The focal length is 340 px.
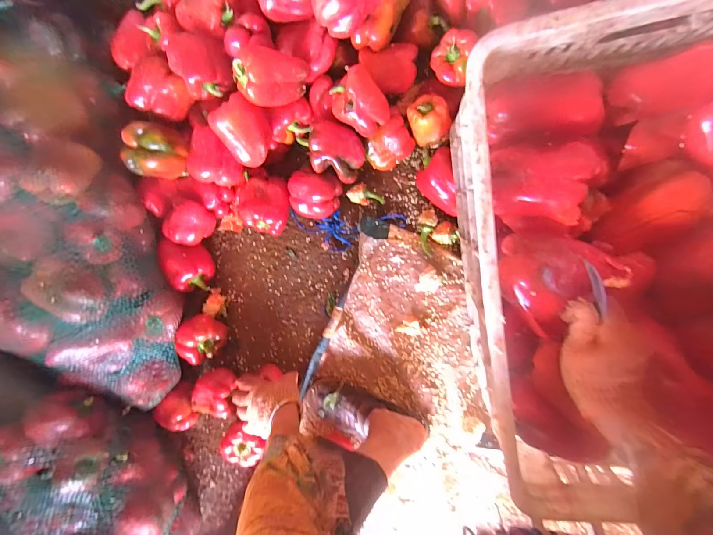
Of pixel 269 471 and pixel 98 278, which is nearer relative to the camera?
pixel 269 471

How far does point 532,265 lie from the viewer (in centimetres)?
37.3

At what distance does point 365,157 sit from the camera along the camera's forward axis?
2.084 ft

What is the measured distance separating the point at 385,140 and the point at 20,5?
69.8 cm

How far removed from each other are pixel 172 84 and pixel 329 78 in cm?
28.3

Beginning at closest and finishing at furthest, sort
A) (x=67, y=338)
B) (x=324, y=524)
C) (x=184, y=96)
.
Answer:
(x=324, y=524) → (x=67, y=338) → (x=184, y=96)

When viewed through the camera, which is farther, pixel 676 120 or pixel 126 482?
pixel 126 482

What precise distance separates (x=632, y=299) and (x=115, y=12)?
40.75 inches

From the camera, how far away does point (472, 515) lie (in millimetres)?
644

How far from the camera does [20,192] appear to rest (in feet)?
1.79

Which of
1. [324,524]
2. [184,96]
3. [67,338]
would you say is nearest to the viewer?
[324,524]

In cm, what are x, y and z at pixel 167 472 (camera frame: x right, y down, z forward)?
(-36.4, 39.4, 65.5)

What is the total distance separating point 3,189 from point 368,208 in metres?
0.60

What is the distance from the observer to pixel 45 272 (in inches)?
21.72

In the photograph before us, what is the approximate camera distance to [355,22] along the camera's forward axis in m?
0.54

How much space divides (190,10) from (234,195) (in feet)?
1.04

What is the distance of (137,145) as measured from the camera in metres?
0.61

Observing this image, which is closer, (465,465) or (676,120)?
(676,120)

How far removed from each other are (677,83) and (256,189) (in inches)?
23.97

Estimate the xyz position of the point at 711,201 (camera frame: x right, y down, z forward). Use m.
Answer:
(0.386, -0.072, 0.371)

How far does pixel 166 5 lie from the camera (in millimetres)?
620

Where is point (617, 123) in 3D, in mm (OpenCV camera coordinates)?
(304, -169, 397)

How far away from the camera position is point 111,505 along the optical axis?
56.4 centimetres
